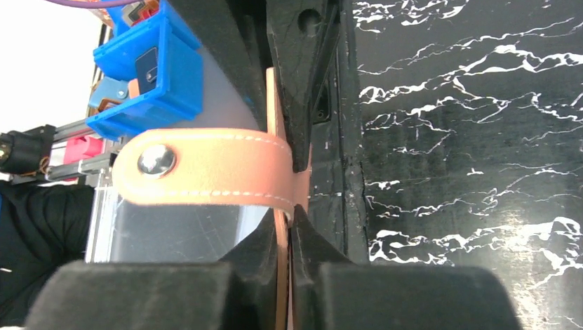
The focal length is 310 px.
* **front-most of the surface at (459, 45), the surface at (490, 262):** the surface at (490, 262)
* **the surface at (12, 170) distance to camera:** 29 inches
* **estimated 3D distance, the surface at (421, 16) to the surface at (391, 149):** 8 inches
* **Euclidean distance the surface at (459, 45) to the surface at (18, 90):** 90 inches
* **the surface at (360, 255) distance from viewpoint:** 16 inches
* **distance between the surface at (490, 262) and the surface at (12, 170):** 40 inches
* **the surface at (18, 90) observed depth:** 69 inches
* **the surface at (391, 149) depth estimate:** 16 inches
